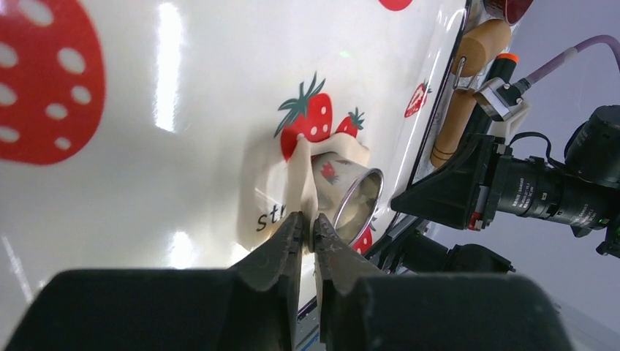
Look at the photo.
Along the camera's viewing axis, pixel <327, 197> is 17.9 centimeters out.
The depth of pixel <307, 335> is 34.6 centimeters.
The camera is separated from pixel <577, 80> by 57.4 centimeters.
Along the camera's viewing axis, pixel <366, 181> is 21.5 centimeters out.
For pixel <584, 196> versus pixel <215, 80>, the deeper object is pixel <584, 196>.
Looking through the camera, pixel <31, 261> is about 10.0 centimeters away.
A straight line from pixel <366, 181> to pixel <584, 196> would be 24.1 centimeters long.
